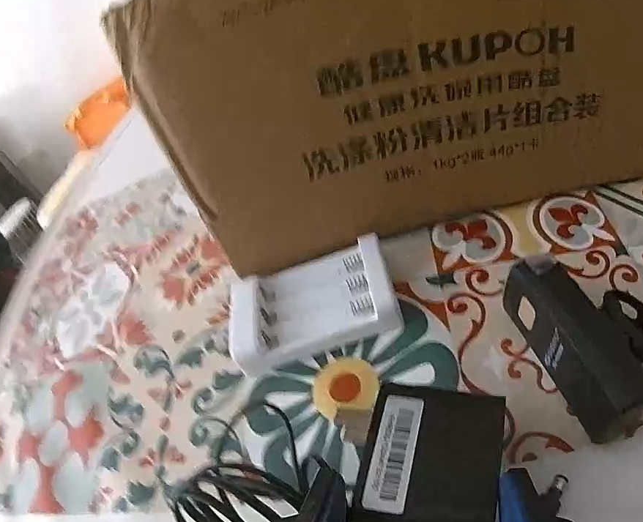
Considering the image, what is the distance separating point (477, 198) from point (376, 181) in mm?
52

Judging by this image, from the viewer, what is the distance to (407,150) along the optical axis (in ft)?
0.613

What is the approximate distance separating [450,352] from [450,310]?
0.071 feet

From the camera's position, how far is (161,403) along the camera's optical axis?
0.206 metres

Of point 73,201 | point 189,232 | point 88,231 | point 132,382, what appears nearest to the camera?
point 132,382

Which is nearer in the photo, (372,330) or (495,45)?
(495,45)

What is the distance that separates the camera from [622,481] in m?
0.113

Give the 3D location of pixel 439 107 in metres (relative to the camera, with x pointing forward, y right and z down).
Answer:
(0.173, 0.044, -0.064)

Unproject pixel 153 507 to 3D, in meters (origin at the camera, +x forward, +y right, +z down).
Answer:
(0.169, -0.081, 0.102)

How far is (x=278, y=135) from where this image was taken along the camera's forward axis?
0.176 meters

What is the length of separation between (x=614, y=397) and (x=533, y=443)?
0.037m

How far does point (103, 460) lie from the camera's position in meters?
0.196

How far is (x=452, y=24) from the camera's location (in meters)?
0.147

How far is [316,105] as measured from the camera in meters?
0.169

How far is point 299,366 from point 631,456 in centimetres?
13.9

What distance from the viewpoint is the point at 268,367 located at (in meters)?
0.193

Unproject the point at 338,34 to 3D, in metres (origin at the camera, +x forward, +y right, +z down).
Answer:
(0.149, 0.002, -0.083)

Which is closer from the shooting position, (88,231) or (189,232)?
(189,232)

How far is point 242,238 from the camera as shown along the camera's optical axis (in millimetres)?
210

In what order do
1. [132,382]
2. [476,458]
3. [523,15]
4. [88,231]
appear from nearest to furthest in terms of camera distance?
[476,458] < [523,15] < [132,382] < [88,231]

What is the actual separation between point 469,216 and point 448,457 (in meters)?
0.140

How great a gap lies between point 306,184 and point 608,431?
0.153 metres

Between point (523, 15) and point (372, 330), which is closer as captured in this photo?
point (523, 15)
